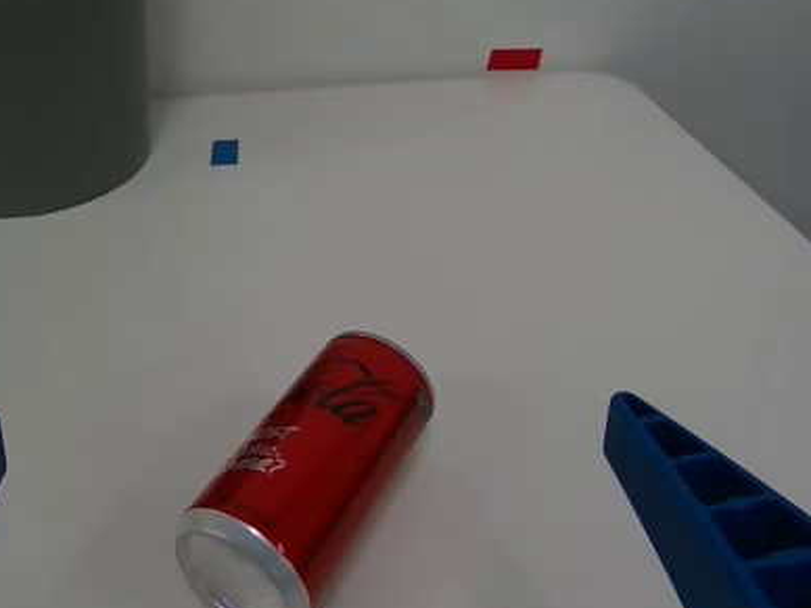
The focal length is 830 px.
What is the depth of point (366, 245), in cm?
47.9
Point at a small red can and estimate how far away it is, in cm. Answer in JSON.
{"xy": [276, 525], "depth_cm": 25.7}
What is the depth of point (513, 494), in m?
0.324
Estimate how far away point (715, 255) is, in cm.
45.9
